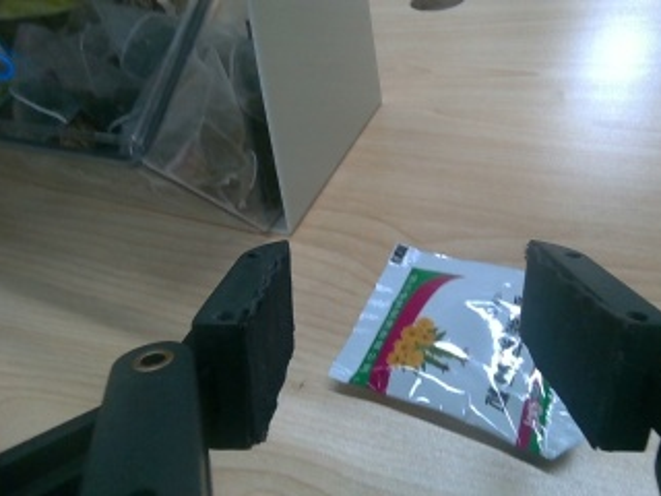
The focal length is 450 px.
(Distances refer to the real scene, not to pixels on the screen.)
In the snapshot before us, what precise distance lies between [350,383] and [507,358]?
0.184 feet

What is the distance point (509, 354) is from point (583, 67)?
0.727 ft

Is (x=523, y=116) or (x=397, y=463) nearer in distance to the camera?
(x=397, y=463)

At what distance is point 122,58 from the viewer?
22.0 centimetres

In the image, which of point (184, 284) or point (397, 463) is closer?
point (397, 463)

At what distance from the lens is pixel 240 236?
0.232 m

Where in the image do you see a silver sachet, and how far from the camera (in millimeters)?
[453, 346], 156 millimeters

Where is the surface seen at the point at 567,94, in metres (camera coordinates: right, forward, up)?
(0.143, 0.258, 0.093)

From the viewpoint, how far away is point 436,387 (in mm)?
149

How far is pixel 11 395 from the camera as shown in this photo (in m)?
0.195

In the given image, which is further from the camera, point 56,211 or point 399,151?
point 56,211

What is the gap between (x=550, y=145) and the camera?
9.03 inches

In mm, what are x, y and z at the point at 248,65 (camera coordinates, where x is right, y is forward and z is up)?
(-34, 191, 77)

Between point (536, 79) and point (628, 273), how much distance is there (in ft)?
0.523

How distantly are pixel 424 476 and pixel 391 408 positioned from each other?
25 mm

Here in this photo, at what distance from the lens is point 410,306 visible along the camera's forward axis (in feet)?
0.567

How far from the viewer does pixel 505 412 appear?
5.47 inches

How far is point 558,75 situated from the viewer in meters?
0.272
